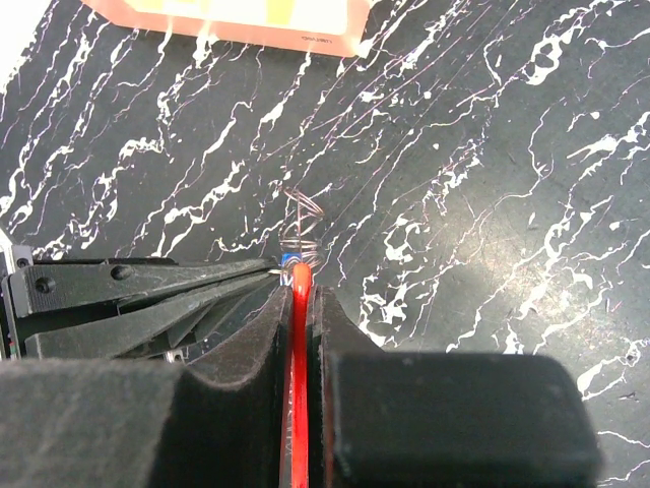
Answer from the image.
I want to know how far the spot at (488, 145) is from the camera. Use a full sentence. Relative to the camera, the spot at (488, 145) sits at a depth of 13.6 in.
how far apart the spot at (145, 348) and the spot at (602, 178)
Use a full sentence. The estimated distance from the spot at (602, 178) to the spot at (145, 348) is 13.9 in.
Which is the more faraway one, the spot at (26, 206) or the spot at (239, 42)? Use a full sentence. In terms of distance to the camera, between the spot at (26, 206) and the spot at (239, 42) the larger belongs to the spot at (26, 206).
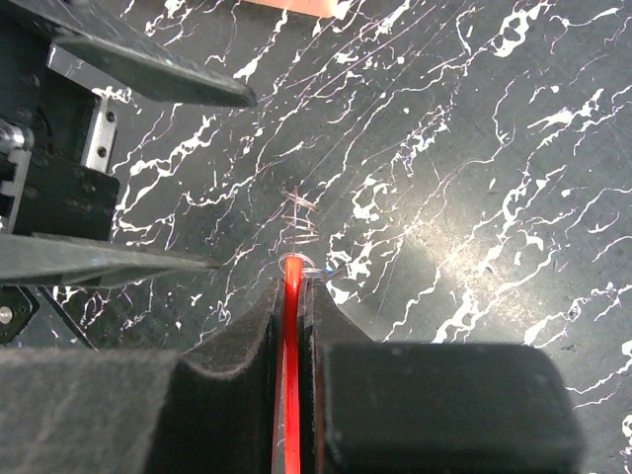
I want to know how far the spot at (413, 213) is from the camera. Use a full sentence. Relative to the camera, the spot at (413, 213) sits at a depth of 14.1 in.
how far apart the spot at (114, 190) and the spot at (413, 213)
Use a full sentence. The estimated distance from the spot at (413, 213) to the spot at (114, 190) is 9.8 in.
Which is the more faraway one, the spot at (81, 227) or the spot at (473, 205)? Use a full sentence. In terms of distance to the camera, between the spot at (81, 227) and the spot at (473, 205) the larger belongs to the spot at (473, 205).
